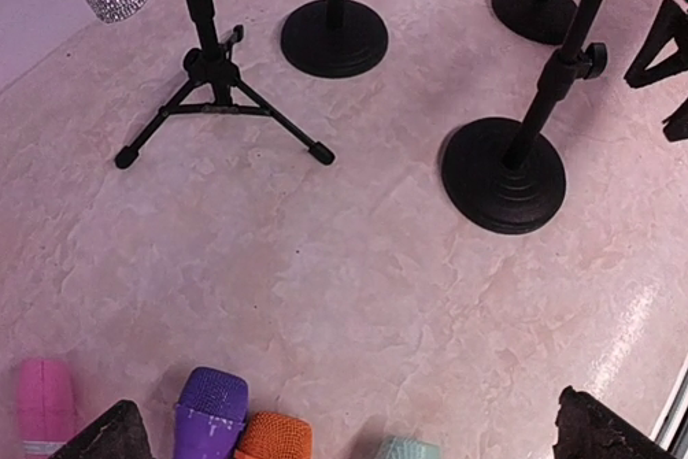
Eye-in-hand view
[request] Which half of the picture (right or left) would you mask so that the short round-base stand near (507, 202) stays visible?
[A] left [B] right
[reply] A
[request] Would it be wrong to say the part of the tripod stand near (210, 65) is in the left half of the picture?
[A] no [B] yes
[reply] A
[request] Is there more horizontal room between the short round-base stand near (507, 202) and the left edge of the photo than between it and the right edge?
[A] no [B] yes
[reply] B
